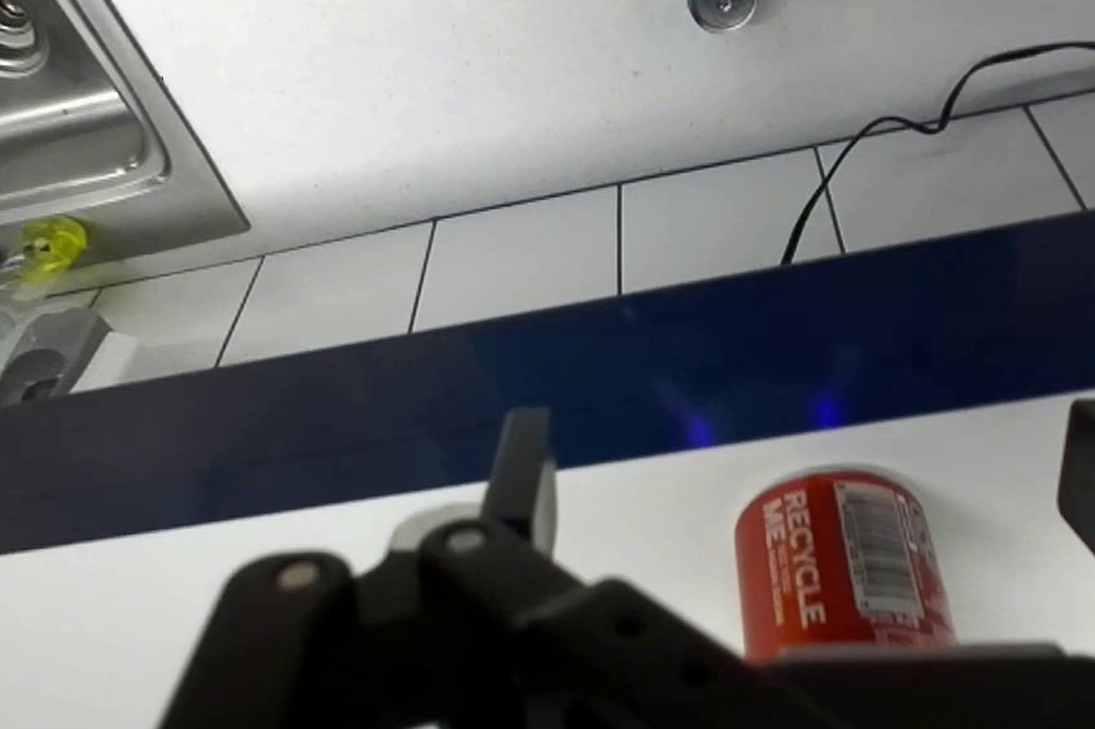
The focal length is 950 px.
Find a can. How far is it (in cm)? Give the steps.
Pixel: (843, 558)
Opposite edges: (738, 571), (934, 553)
Span in the image = sqrt((934 - 738)^2 + (571 - 553)^2) = 197 px
Real span ≈ 5.3 cm
Distance from the camera = focal length * real span / span in the image = 950 * 5.3 / 197 = 25.6 cm
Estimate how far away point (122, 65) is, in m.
0.889
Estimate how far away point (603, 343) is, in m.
0.309
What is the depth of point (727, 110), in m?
0.932
